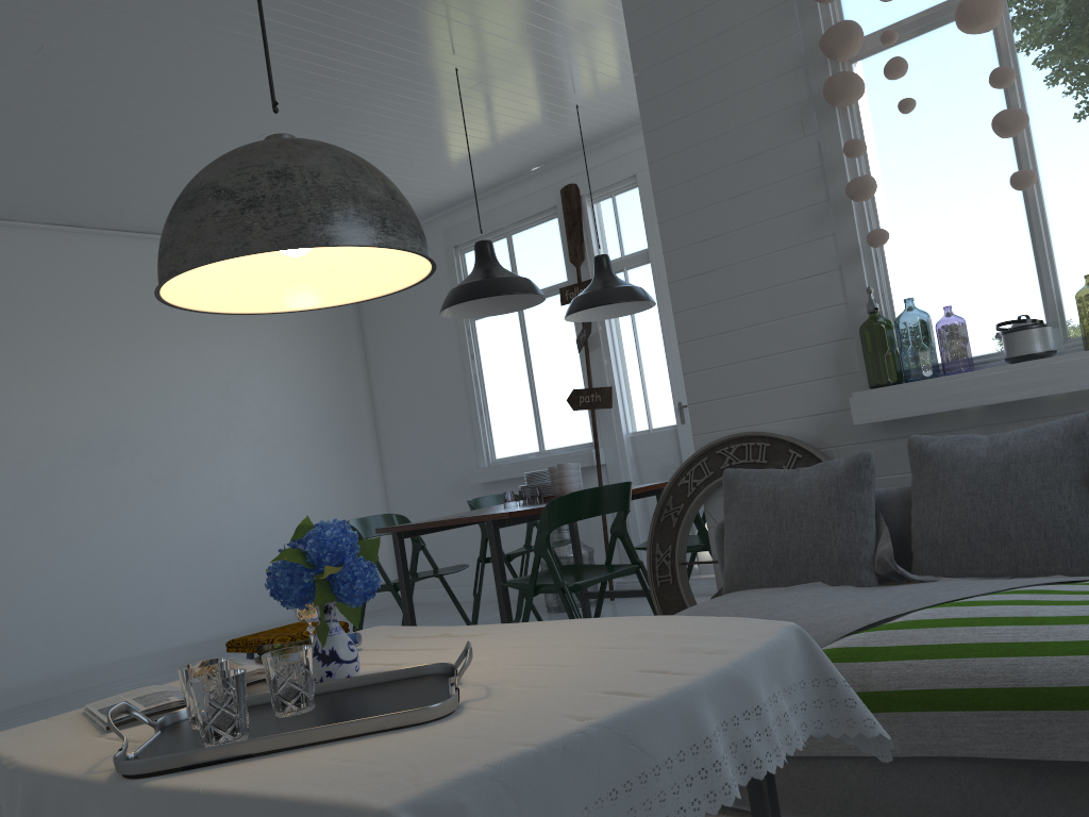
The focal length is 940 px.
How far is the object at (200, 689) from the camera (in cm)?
179.7
